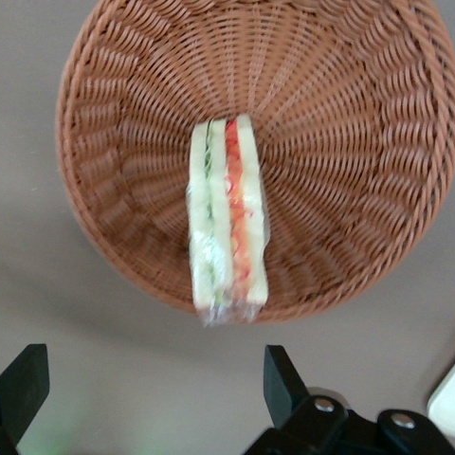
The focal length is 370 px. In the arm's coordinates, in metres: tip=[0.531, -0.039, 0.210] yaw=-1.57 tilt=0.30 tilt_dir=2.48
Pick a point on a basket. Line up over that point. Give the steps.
Basket: at (347, 85)
Going straight down, the gripper lands at: (192, 257)
Error right in the picture ≈ 0.103 m
Error up in the picture ≈ 0.106 m
Picture right, in the arm's axes = (cos(yaw), sin(yaw)) = (cos(-1.57), sin(-1.57)) = (0.001, -1.000)
Picture up, in the arm's axes = (-sin(yaw), cos(yaw)) = (1.000, 0.001)
Move = error right * picture right + error up * picture up = 0.103 * (0.001, -1.000) + 0.106 * (1.000, 0.001) = (0.106, -0.103) m
Target = tip + move = (0.531, -0.039) + (0.106, -0.103) = (0.637, -0.142) m
Distance to move = sqrt(0.106^2 + (-0.103)^2) = 0.148 m
Lined up before the move (within 0.02 m)? 0.148 >= 0.02, so no
